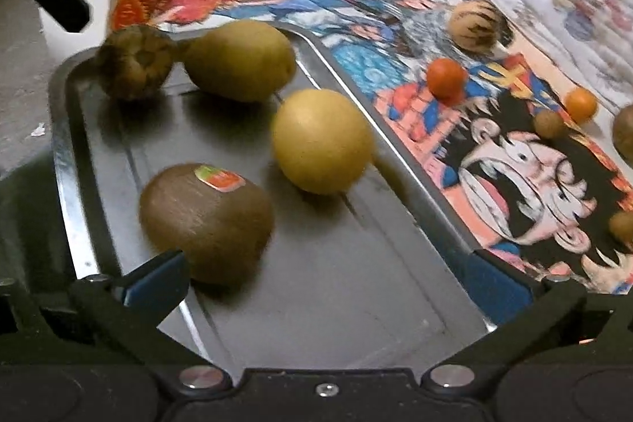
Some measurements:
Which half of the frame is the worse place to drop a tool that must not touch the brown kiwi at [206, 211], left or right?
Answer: left
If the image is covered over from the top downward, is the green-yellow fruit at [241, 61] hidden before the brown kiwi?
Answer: yes
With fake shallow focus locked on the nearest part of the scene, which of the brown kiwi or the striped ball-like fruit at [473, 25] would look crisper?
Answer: the brown kiwi
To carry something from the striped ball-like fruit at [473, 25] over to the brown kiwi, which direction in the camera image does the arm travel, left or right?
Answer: left
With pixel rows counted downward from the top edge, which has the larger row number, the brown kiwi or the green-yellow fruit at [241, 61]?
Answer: the brown kiwi
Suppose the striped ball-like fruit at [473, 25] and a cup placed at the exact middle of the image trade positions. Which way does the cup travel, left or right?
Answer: right
